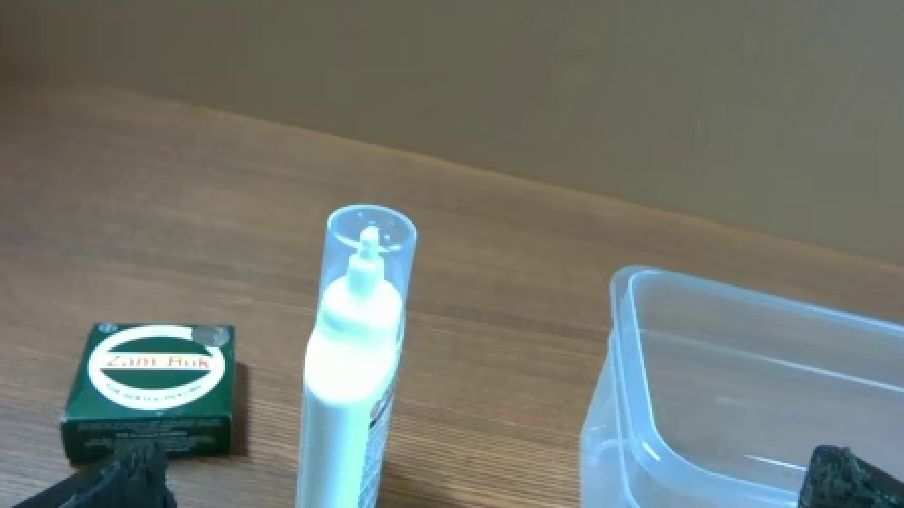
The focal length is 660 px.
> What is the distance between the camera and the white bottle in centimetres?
The camera is 21.0 cm from the white bottle.
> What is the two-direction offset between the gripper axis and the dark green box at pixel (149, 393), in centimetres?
The in-plane displacement from the gripper axis to the dark green box at pixel (149, 393) amounts to 14.3 cm left and 10.6 cm down.
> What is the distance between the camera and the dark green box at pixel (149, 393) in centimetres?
The camera is 27.7 cm from the dark green box.
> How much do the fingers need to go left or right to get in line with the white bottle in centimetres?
Should be 4.5 cm left.
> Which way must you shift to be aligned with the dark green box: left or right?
Hmm, left.
